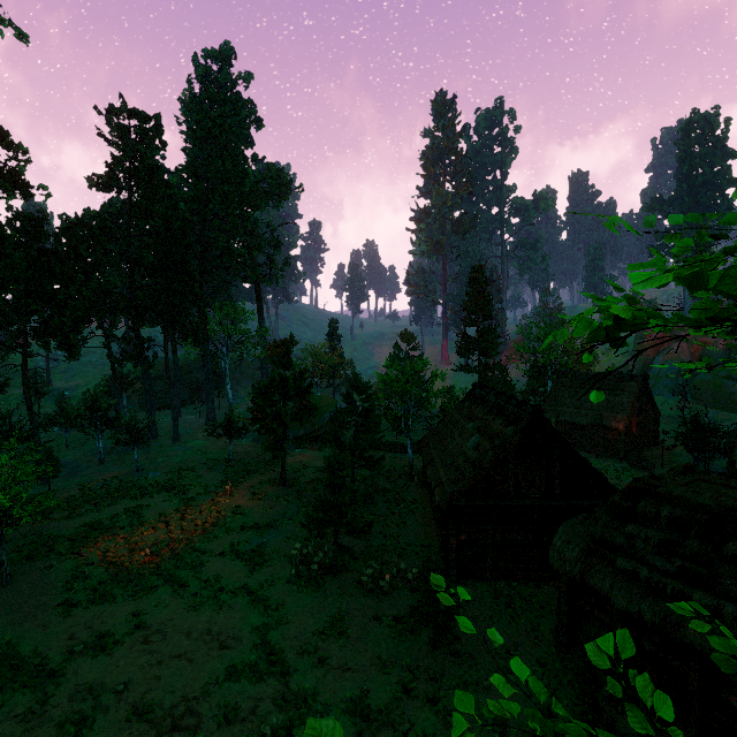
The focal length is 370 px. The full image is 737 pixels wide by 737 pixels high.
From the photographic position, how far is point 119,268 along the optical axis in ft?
140

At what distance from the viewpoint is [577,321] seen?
511 cm

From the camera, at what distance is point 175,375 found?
52969 mm

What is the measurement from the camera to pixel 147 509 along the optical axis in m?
24.1

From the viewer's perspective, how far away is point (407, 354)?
5300 cm

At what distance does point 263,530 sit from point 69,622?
30.9ft

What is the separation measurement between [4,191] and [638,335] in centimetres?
8214

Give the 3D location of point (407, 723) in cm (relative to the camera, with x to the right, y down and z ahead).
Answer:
(116, 1064, 1104)

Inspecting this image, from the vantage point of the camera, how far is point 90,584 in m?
17.5

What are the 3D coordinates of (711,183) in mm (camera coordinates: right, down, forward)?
(68506, -36959, 73688)

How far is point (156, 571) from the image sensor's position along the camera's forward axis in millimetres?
18500

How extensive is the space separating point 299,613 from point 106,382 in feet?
159

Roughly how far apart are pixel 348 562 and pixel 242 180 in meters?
44.9

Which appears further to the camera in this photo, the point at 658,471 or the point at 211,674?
the point at 658,471

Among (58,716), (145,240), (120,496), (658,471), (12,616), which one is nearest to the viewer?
(58,716)

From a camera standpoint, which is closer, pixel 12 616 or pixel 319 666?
pixel 319 666

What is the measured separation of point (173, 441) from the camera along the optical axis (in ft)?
134

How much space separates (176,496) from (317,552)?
44.0 feet

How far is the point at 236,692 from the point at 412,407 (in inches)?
863

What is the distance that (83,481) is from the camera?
102ft

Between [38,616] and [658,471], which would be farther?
[658,471]

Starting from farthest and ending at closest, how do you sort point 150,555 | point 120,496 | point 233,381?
point 233,381, point 120,496, point 150,555

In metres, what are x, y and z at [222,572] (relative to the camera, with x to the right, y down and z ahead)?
(-7.26, 10.18, 18.36)
